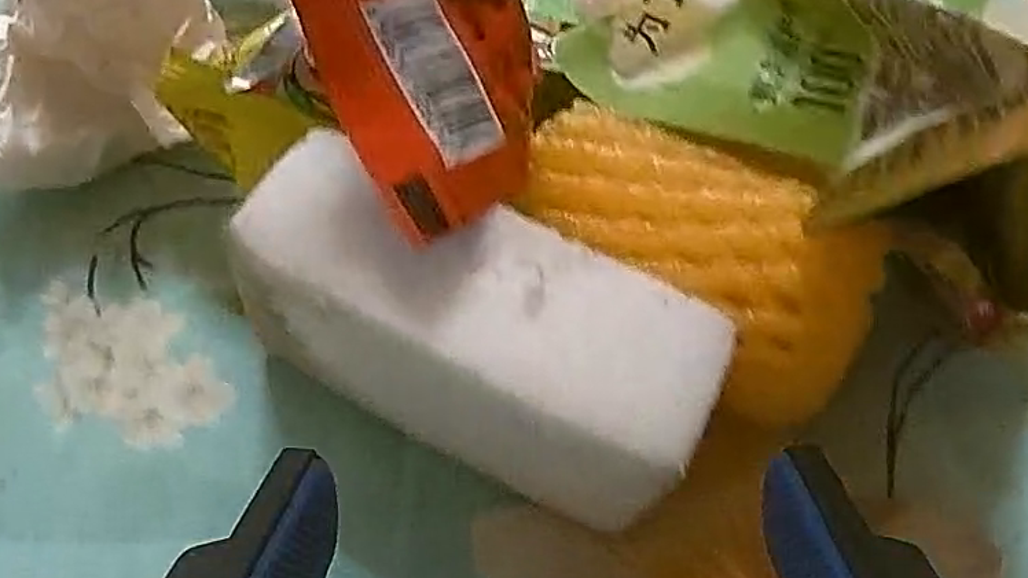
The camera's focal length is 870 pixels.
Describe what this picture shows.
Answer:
Two gripper fingers point towards a white block, a bumpy yellow-orange object and several colourful packages on a pale blue-green floral surface.
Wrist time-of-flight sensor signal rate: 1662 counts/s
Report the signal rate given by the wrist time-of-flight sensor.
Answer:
The wrist time-of-flight sensor's signal rate is 1662 counts/s.
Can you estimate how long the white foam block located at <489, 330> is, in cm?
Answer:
8.1
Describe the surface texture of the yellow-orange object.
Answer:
It has rows of raised bumps, like the kernels on a corn cob.
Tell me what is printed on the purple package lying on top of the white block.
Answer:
The package on the white block is actually red-orange, not purple, and it has a barcode on it.
